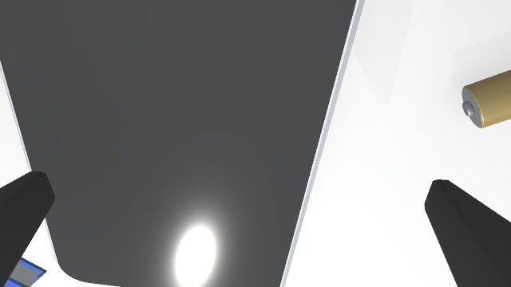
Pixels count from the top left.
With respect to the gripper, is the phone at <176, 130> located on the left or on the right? left
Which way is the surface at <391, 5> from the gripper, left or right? right
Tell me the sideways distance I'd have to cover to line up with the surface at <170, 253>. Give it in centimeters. 2.3 centimeters left
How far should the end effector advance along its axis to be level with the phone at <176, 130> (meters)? approximately 0.012 meters
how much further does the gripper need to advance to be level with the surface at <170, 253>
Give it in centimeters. approximately 1.2 centimeters
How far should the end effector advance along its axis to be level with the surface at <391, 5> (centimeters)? approximately 2.0 centimeters
